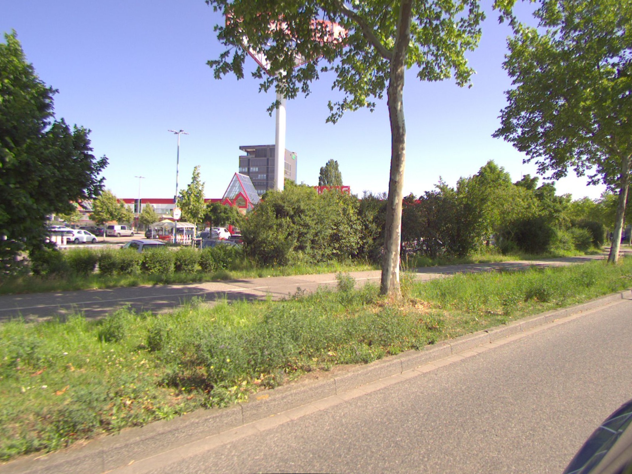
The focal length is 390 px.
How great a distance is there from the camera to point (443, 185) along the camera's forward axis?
80.1ft

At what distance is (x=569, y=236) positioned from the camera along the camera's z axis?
120 ft

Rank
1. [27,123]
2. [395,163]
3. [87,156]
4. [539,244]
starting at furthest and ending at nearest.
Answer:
[539,244], [87,156], [27,123], [395,163]

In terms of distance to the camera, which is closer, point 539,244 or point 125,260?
point 125,260

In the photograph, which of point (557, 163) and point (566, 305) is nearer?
point (566, 305)

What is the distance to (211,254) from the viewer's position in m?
13.9

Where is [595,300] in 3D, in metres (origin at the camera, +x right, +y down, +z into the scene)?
(6.02, 1.31, 8.79)

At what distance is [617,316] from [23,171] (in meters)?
12.5

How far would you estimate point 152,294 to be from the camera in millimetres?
8610

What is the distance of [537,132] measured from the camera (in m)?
18.2

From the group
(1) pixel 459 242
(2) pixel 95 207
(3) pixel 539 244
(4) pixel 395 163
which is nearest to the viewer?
(4) pixel 395 163

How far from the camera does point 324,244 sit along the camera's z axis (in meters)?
15.5

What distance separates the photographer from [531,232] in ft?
103

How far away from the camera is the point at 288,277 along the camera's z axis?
12.2 meters

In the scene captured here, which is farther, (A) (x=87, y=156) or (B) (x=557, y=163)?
(B) (x=557, y=163)

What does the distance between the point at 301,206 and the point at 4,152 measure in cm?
873

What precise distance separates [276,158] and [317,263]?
930 inches

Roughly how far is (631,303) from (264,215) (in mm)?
10507

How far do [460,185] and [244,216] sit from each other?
47.9 feet

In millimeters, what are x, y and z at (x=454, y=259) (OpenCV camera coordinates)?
(7735, 1202, 22376)

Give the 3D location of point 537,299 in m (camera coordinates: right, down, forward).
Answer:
(4.76, 1.29, 8.73)

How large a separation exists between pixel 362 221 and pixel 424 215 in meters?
7.20

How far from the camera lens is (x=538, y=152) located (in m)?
19.0
